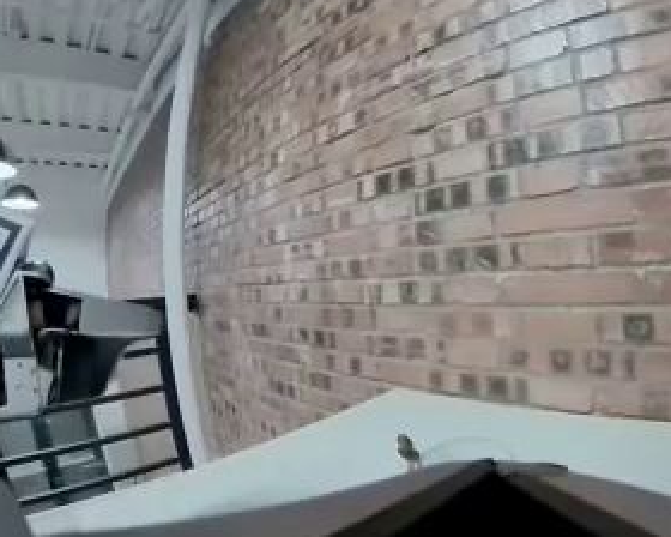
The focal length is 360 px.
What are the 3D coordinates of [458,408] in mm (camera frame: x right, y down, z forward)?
(206, 255, 601)

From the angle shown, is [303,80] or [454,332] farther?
[303,80]

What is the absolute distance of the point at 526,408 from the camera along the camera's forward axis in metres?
0.533

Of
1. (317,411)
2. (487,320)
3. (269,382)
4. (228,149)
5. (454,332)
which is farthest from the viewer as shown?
(228,149)

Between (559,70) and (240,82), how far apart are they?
135.2 centimetres

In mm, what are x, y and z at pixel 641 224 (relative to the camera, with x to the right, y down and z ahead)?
(415, -69, 380)

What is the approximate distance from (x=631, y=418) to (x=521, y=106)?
1.822 feet

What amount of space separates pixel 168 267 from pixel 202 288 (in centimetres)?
19.1

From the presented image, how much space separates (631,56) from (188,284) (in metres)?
2.080

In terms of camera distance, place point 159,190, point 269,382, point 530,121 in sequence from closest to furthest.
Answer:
1. point 530,121
2. point 269,382
3. point 159,190

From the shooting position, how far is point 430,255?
0.701m

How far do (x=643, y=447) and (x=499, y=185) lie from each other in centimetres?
47.5

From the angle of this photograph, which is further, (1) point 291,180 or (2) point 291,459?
(1) point 291,180

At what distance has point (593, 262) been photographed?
0.440 m

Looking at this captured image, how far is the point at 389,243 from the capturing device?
2.602 feet

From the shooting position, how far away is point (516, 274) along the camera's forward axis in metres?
0.549

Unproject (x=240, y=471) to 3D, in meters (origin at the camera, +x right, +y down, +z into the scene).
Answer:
(-0.150, 0.279, 0.508)

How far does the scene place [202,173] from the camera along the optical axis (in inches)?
72.14

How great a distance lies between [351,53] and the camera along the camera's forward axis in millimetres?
918

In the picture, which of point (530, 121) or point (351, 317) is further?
point (351, 317)

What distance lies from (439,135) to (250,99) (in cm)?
98.2

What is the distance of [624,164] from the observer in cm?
39.6

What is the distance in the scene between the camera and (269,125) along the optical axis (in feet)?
4.131
